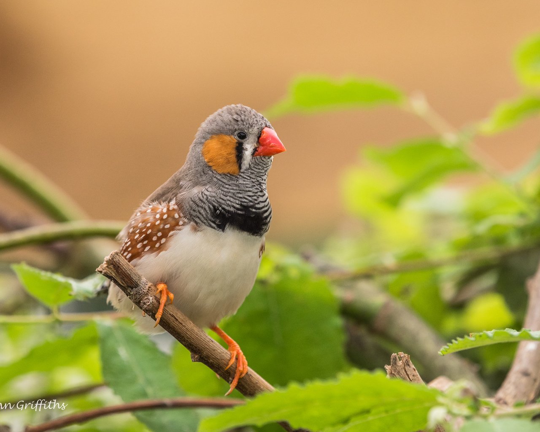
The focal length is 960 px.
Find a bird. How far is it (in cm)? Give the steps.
Location: (206, 227)
Endpoints: (161, 331), (246, 106)
Apparent span = √((246 − 161)² + (331 − 106)²) = 241 px
Physical span ≈ 8.7 cm
Depth = focal length × physical span / apparent span = 960 × 8.7 / 241 = 34.7 cm
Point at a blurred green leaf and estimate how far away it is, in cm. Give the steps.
Location: (280, 327)
Endpoints: (191, 392), (330, 290)
Apparent span = √((330 − 191)² + (392 − 290)²) = 172 px
Physical span ≈ 6.9 cm
Depth = focal length × physical span / apparent span = 960 × 6.9 / 172 = 38.5 cm
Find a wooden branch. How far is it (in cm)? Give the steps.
Location: (178, 323)
Endpoints: (105, 260), (260, 391)
Apparent span = √((260 − 105)² + (391 − 260)²) = 203 px
Physical span ≈ 6.3 cm
Depth = focal length × physical span / apparent span = 960 × 6.3 / 203 = 29.8 cm
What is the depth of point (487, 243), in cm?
43.6
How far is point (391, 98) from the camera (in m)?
0.433
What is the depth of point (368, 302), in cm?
41.7
